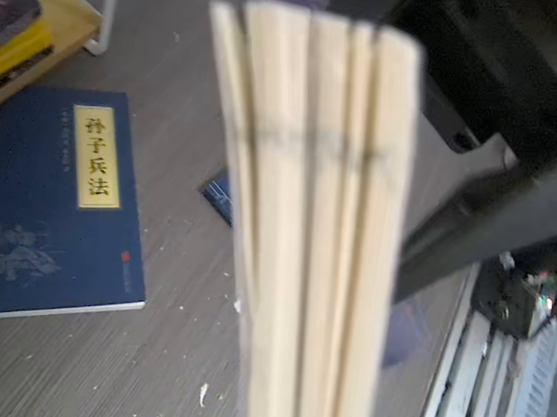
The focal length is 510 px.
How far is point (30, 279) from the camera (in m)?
0.365
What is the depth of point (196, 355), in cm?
40.2
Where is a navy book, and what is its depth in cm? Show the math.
Position in the image: (45, 216)
Edges: (32, 87), (47, 313)
Apparent size = √((47 − 32)² + (313 − 87)²) = 226 px
True size ≈ 18.3 cm
Depth = focal length × true size ÷ apparent size = 510 × 18.3 ÷ 226 = 41.3 cm
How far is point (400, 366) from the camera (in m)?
0.471
